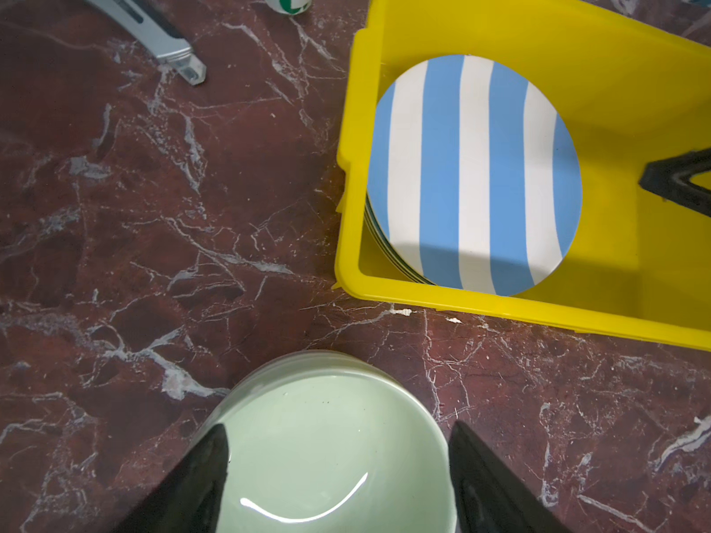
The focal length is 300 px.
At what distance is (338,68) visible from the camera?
0.30 m

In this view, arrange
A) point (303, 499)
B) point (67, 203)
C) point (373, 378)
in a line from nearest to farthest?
1. point (373, 378)
2. point (303, 499)
3. point (67, 203)

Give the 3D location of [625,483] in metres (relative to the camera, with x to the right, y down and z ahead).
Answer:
(0.270, 0.205, 0.317)

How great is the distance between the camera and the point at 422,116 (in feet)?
0.87

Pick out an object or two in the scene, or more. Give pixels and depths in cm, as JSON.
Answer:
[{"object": "metal wrench", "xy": [153, 36], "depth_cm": 24.9}]

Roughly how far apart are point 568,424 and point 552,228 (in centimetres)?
18.5

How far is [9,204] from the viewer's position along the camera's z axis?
8.67 inches

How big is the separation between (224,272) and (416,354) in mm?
187

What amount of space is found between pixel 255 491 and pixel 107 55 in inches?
13.94

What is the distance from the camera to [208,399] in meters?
0.24

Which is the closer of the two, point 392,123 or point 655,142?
point 392,123

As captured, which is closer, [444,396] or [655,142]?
[444,396]

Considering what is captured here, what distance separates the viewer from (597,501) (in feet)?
1.01

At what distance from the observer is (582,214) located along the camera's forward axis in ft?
1.13

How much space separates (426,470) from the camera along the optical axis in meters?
0.18

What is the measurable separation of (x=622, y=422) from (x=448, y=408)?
0.646 ft

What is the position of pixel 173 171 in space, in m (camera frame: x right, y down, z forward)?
(-0.160, -0.078, 0.253)

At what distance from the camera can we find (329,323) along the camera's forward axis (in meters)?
0.27
